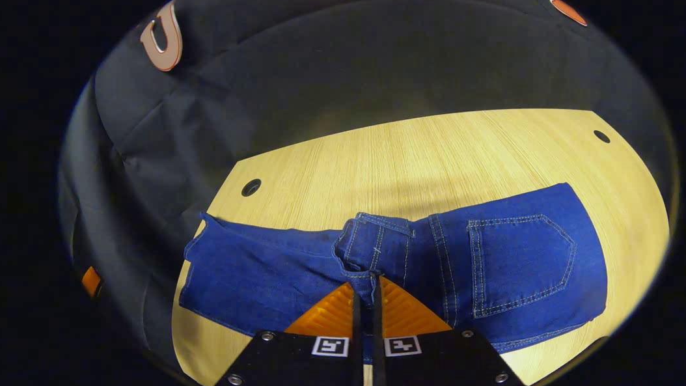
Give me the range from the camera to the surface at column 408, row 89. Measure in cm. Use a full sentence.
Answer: Seen from the camera, the surface at column 408, row 89 lies at a depth of 34.5 centimeters.
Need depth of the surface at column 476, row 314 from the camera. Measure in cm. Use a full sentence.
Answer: The surface at column 476, row 314 lies at roughly 11.5 centimeters from the camera.
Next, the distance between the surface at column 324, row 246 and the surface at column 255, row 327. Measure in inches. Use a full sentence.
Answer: As the crow flies, the surface at column 324, row 246 to the surface at column 255, row 327 is 5.8 inches.
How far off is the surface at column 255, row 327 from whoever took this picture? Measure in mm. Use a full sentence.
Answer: The depth of the surface at column 255, row 327 is 176 millimeters.
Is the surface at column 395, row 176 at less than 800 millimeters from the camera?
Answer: yes
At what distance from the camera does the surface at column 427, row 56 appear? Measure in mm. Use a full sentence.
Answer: The surface at column 427, row 56 has a depth from the camera of 273 millimeters.
